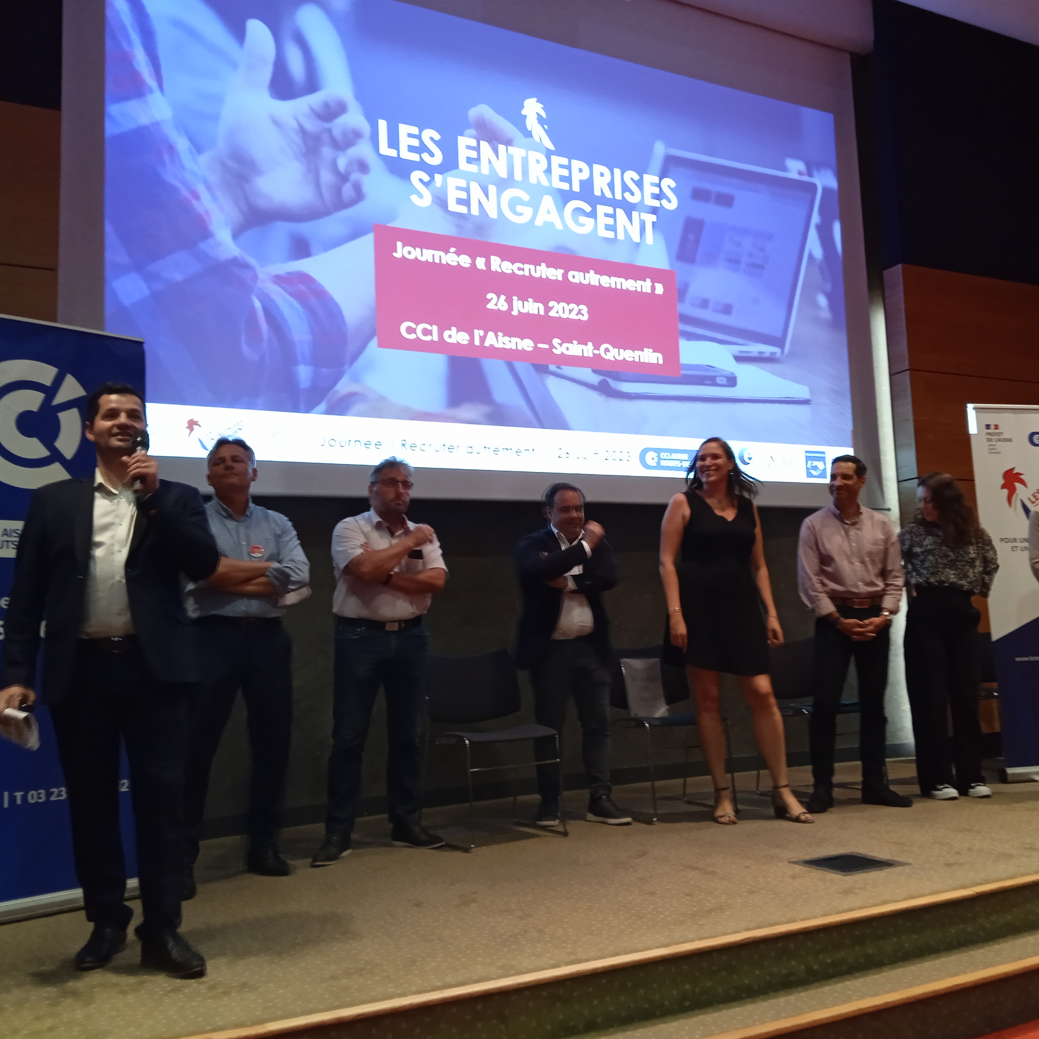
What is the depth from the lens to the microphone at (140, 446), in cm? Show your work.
Opposite edges: (144, 429), (136, 483)
Actual size across the view ≈ 16.0 cm
Size in pixels = √((144 − 136)² + (483 − 429)²) = 55 px
Focal length ≈ 1120 px
Depth = focal length × actual size ÷ size in pixels = 1120 × 16.0 ÷ 55 = 325.8 cm
